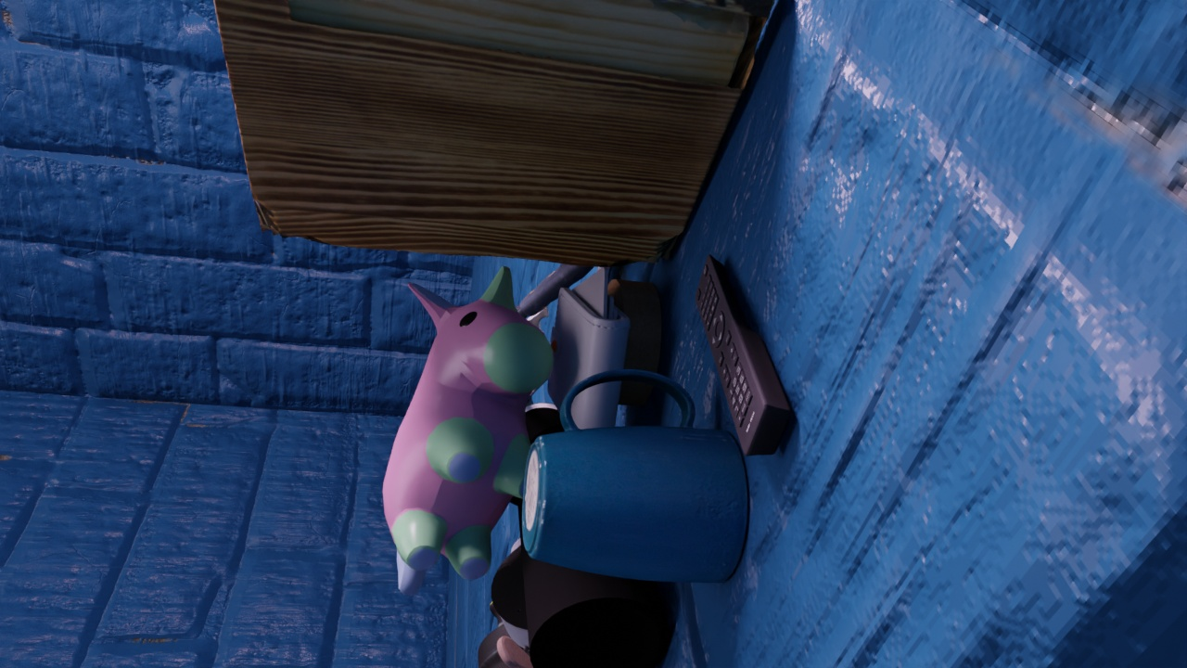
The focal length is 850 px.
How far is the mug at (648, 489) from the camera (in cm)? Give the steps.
Edge pixels: (523, 479), (748, 479)
Physical span across the view ≈ 12.0 cm
Span in pixels = 748 - 523 = 225 px
Depth = focal length * physical span / span in pixels = 850 * 12.0 / 225 = 45.3 cm
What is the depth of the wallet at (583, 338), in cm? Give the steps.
Edge pixels: (599, 267), (579, 428)
Physical span across the view ≈ 11.7 cm
Span in pixels = sqrt((599 - 579)^2 + (428 - 267)^2) = 162 px
Depth = focal length * physical span / span in pixels = 850 * 11.7 / 162 = 61.4 cm
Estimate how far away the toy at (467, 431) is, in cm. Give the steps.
Edge pixels: (502, 267), (463, 578)
Physical span across the view ≈ 23.0 cm
Span in pixels = sqrt((502 - 463)^2 + (578 - 267)^2) = 313 px
Depth = focal length * physical span / span in pixels = 850 * 23.0 / 313 = 62.5 cm
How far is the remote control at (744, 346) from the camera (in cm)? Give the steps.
Edge pixels: (709, 256), (774, 452)
Physical span across the view ≈ 10.5 cm
Span in pixels = sqrt((774 - 709)^2 + (452 - 256)^2) = 206 px
Depth = focal length * physical span / span in pixels = 850 * 10.5 / 206 = 43.3 cm
